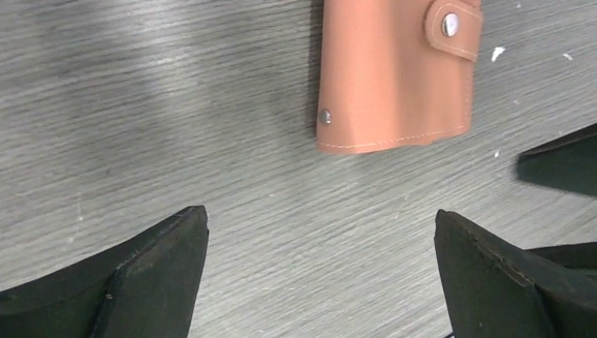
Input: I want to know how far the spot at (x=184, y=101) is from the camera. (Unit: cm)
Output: 17.4 cm
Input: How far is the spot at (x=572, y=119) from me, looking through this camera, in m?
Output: 0.290 m
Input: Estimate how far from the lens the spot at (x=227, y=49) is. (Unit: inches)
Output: 6.8 in
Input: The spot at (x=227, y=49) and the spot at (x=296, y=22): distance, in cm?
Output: 3.1 cm
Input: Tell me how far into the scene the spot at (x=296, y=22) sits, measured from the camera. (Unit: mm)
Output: 182 mm
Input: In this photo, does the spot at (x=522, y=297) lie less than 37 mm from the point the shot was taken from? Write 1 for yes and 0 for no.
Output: 0
